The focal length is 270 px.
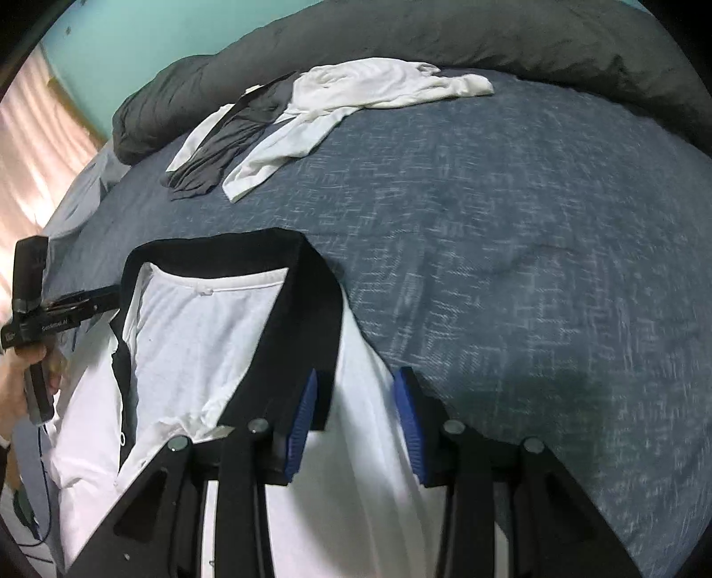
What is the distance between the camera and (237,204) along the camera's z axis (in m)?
0.248

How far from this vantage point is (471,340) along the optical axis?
126mm

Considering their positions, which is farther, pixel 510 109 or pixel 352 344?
pixel 510 109

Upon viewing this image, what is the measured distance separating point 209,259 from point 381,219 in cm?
13.1

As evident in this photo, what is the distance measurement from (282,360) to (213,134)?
44.4 cm

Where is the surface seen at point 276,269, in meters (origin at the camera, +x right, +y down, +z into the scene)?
(-0.049, -0.021, 0.167)

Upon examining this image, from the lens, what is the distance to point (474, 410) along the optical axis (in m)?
0.110

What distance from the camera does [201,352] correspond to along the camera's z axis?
6.12 inches

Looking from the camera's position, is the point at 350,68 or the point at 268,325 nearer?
the point at 268,325

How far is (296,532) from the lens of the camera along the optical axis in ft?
0.298

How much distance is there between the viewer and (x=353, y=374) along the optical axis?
0.124 metres

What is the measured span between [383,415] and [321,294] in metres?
0.071

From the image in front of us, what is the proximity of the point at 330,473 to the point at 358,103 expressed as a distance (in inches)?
15.37

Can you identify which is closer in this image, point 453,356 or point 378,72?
point 453,356

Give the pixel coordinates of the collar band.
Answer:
(311, 311)

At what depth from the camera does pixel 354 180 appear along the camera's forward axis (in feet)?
0.708

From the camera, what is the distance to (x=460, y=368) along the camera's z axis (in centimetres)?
12.1

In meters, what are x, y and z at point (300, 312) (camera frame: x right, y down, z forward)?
(-0.028, 0.005, 0.140)
